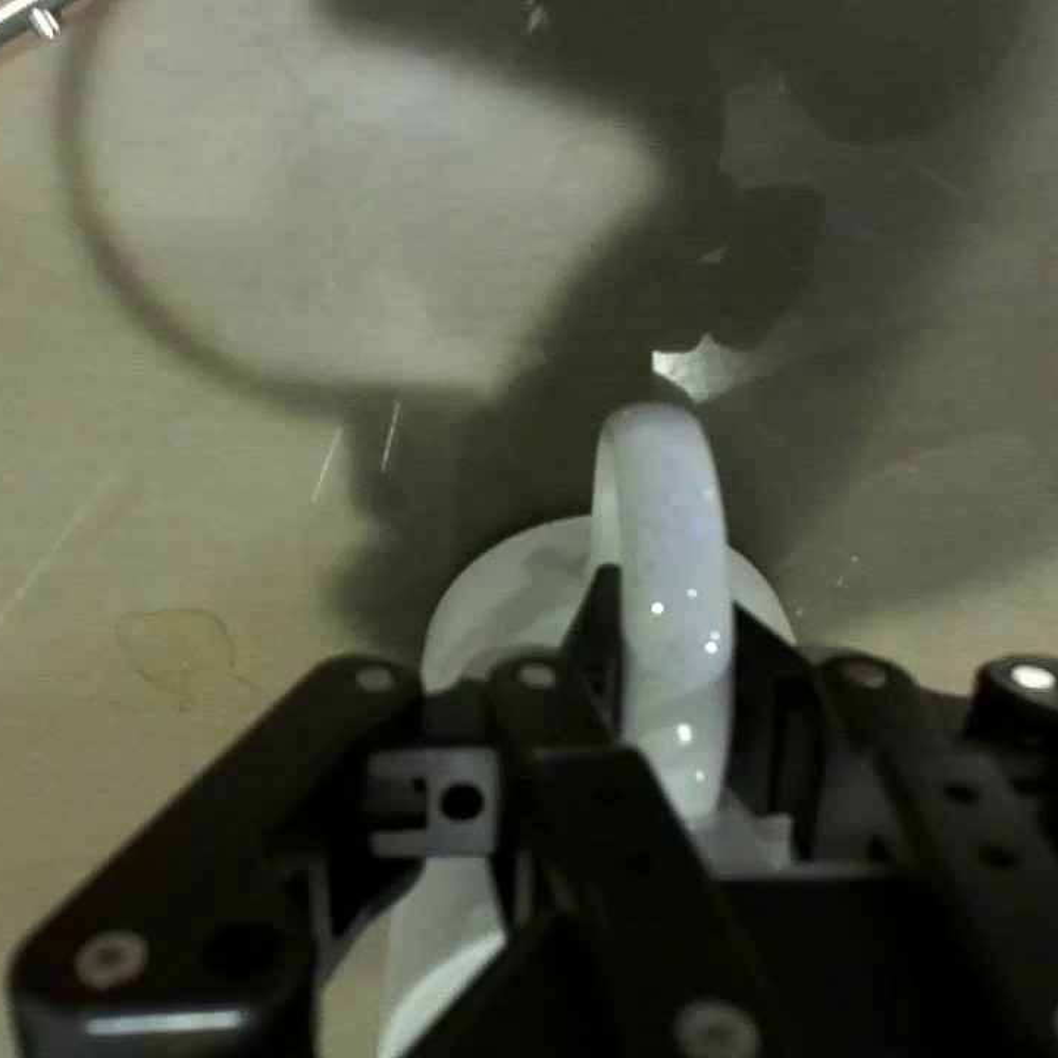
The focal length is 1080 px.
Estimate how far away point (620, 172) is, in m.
0.19
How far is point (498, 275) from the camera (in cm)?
20.2
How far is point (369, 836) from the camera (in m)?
0.12
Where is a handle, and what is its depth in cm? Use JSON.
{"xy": [656, 519], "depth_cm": 14.9}
